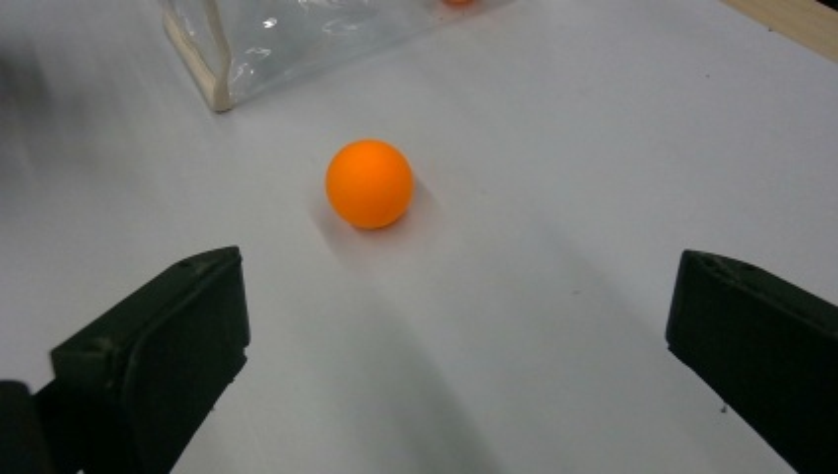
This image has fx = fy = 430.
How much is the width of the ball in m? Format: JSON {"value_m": 0.039}
